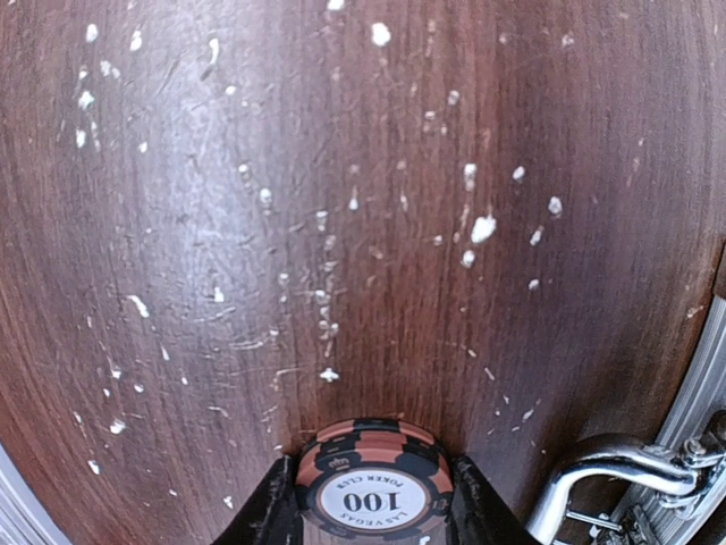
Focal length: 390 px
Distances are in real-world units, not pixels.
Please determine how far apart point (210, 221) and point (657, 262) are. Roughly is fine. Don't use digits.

Ten centimetres

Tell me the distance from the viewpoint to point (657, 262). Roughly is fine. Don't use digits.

Seven centimetres

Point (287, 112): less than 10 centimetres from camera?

Yes

